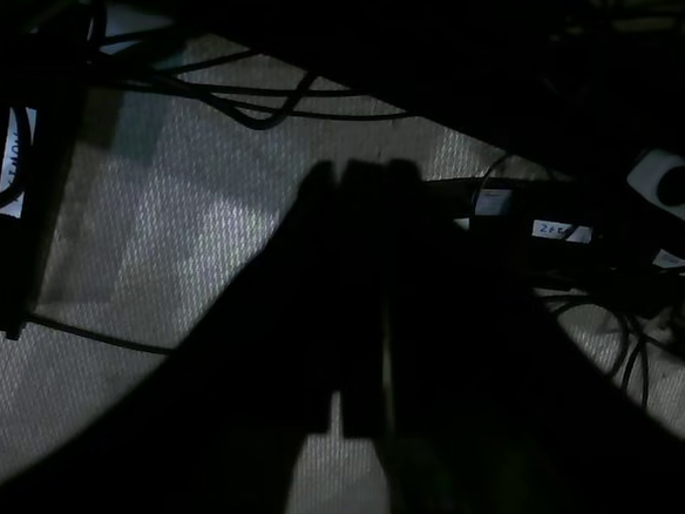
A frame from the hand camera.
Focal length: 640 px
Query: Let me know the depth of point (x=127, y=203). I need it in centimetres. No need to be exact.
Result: 59
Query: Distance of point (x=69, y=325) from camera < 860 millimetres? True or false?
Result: true
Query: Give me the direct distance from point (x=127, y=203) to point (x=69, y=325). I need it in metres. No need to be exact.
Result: 0.13
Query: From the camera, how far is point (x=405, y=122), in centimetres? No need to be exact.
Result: 58
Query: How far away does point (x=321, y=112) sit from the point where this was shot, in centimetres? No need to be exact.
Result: 57
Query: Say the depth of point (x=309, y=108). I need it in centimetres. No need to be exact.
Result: 56
